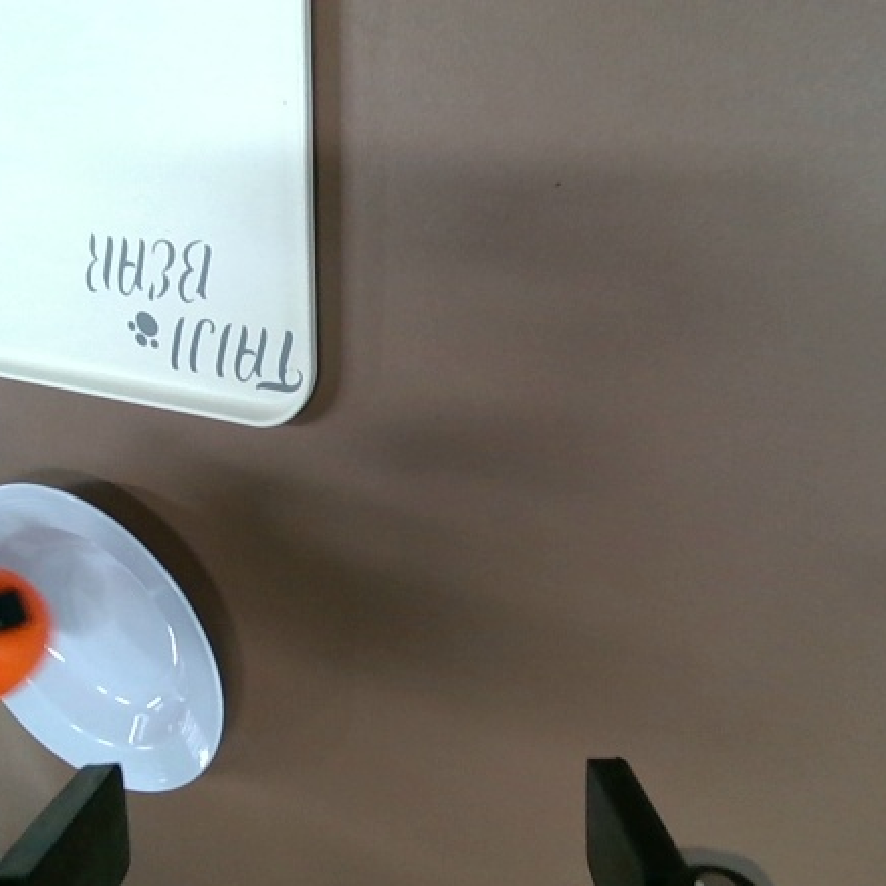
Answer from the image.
> To shove the plate @ (126, 691) toward the middle of the image, which side of it do you press on, right or left?
left
> Mirror this picture across its vertical midline: is the plate @ (126, 691) now left or right of centre?
right
